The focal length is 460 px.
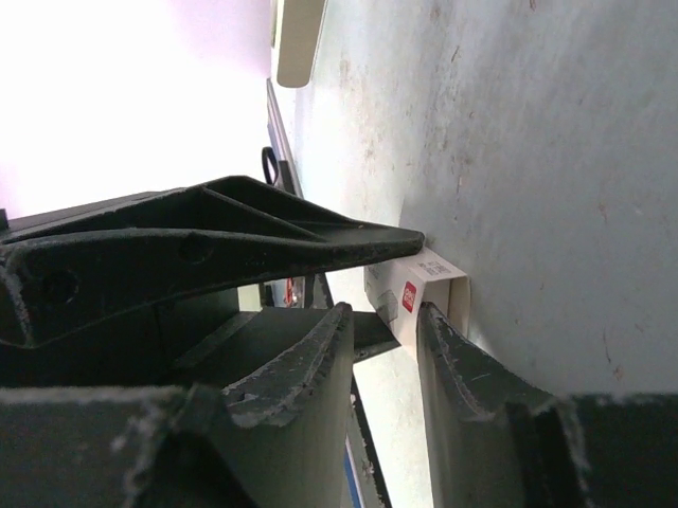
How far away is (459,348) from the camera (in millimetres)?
97

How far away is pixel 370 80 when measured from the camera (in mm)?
220

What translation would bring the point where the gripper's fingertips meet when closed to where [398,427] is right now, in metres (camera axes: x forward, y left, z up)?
(0.071, -0.015, -0.066)

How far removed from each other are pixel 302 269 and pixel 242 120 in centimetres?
64.7

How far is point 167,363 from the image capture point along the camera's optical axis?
160mm

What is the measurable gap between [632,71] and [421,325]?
0.08m

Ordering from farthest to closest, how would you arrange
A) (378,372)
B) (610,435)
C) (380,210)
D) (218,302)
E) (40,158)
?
(40,158) > (378,372) > (380,210) > (218,302) > (610,435)

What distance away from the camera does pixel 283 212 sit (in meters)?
0.18

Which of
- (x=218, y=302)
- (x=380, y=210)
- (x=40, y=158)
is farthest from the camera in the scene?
(x=40, y=158)

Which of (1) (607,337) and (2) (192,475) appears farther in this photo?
(1) (607,337)

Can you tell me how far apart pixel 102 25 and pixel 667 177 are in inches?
27.90

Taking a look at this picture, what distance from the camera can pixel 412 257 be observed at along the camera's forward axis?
16.2 cm

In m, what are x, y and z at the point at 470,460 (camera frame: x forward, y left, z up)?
(0.051, -0.015, -0.024)

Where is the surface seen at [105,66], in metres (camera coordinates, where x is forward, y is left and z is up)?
(0.647, 0.314, 0.255)

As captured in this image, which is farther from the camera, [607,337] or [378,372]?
[378,372]

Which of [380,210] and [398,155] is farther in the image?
[380,210]

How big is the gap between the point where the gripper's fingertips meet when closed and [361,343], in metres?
0.02

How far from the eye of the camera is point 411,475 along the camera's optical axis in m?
0.21

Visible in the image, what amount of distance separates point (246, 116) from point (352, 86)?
20.51 inches

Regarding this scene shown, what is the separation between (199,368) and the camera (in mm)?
158

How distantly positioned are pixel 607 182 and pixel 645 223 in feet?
0.04

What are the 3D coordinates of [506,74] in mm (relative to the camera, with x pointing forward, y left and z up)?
(111, -42, 45)

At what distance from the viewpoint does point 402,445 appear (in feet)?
0.71

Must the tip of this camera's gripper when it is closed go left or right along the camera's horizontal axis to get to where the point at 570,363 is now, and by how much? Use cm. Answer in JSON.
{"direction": "right", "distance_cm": 3.6}

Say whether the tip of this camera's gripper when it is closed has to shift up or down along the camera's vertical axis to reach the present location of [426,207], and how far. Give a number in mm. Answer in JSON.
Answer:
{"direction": "up", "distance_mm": 35}

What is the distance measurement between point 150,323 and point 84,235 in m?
0.05

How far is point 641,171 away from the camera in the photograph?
74 millimetres
